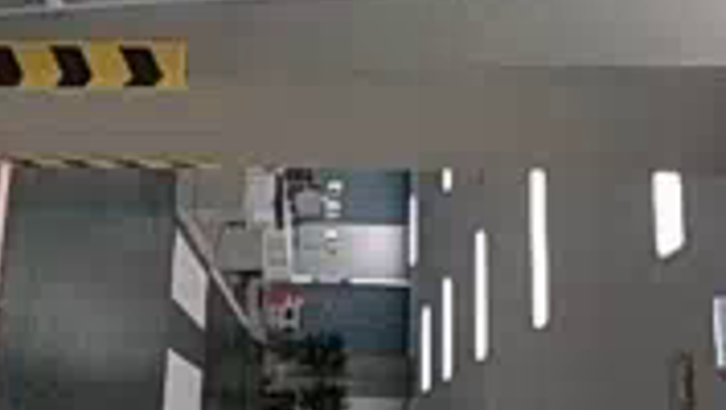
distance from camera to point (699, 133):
2.7 meters
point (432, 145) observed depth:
2.8 meters
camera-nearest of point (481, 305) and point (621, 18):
Point (621, 18)
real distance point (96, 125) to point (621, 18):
1.5 meters
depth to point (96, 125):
2.6 meters
